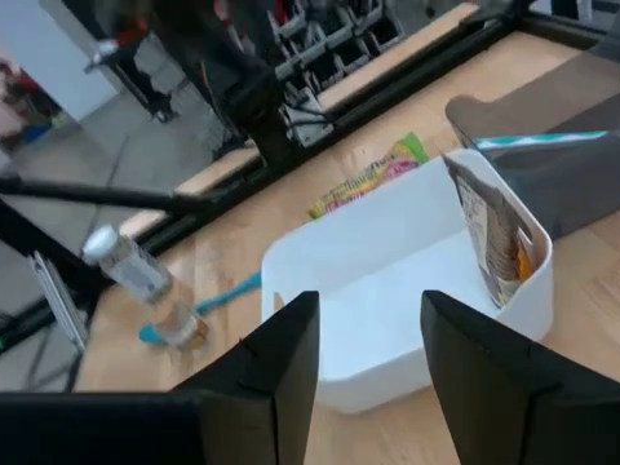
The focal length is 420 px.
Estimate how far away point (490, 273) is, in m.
0.27
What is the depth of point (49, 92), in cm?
439.5
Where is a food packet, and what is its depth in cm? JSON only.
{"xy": [406, 156], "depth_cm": 44.6}
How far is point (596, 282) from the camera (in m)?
0.29
